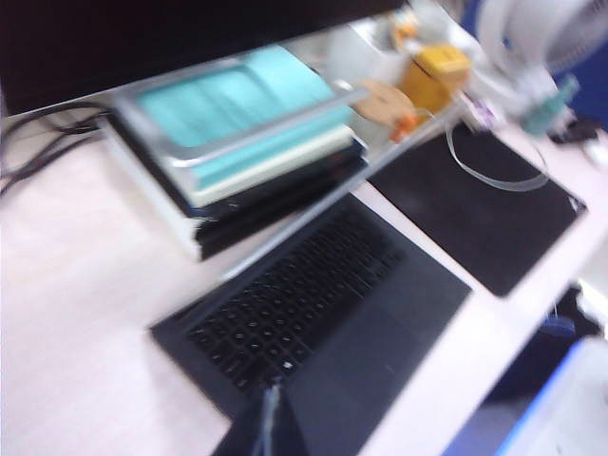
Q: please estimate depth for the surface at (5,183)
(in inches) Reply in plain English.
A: The estimated depth of the surface at (5,183) from the camera is 19.5 inches.
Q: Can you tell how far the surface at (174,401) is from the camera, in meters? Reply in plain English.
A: The depth of the surface at (174,401) is 0.401 meters.
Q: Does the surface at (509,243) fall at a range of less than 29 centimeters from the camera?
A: No.
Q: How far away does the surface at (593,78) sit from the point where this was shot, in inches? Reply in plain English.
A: From where the picture was taken, the surface at (593,78) is about 34.4 inches away.
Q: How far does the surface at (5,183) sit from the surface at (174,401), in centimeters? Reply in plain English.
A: The actual distance between the surface at (174,401) and the surface at (5,183) is close to 32.3 centimeters.
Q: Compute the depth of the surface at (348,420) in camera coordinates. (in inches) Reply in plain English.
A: The distance from the camera to the surface at (348,420) is 16.4 inches.
